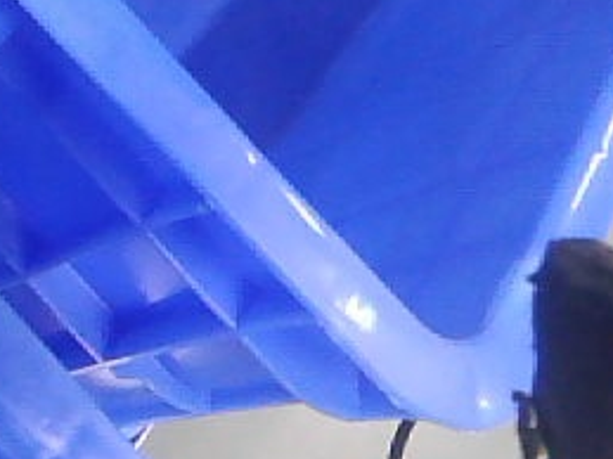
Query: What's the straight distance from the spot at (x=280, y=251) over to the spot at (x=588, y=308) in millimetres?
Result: 88 mm.
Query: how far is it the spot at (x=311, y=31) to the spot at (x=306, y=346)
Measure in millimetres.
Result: 245 mm.
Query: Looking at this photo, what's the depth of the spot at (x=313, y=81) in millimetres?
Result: 434 mm.
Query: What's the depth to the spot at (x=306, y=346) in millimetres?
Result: 217 mm.
